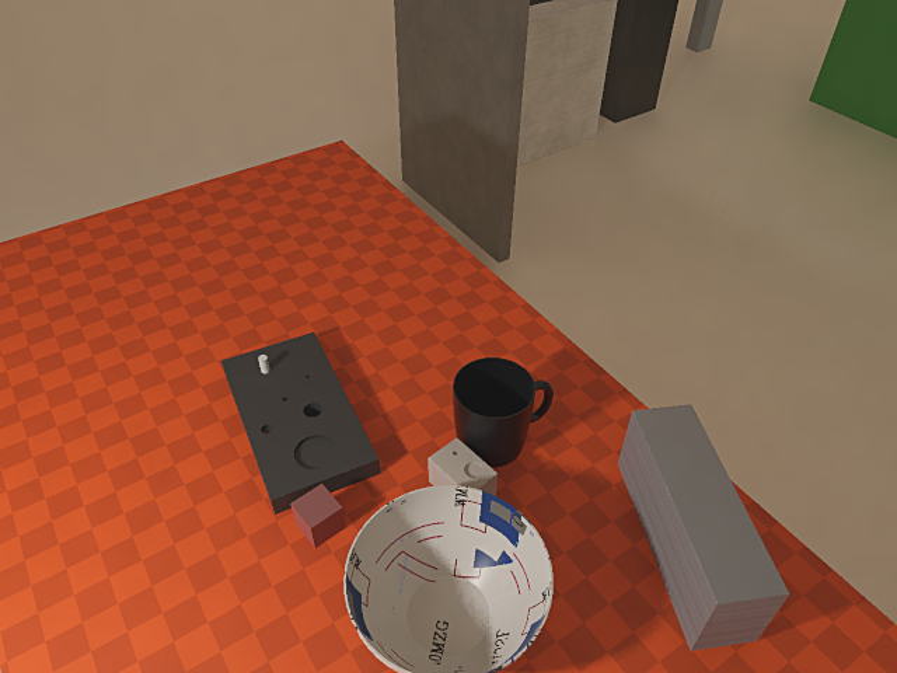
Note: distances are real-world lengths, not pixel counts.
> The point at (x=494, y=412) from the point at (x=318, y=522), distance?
24.1 cm
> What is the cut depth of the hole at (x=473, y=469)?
0.3 cm
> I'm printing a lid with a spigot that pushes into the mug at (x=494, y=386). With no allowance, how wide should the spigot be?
8.2 cm
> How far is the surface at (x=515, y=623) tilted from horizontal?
49°
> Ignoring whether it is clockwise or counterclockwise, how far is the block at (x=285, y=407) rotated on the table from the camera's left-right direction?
64°
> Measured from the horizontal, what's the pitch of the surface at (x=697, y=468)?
0°
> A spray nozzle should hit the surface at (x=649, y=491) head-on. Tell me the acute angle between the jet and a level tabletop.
0°
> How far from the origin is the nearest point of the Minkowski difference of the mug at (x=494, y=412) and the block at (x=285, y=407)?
8.7 cm
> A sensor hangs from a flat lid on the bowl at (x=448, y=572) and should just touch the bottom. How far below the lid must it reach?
7.5 cm
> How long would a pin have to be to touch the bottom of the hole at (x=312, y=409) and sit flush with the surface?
1.6 cm
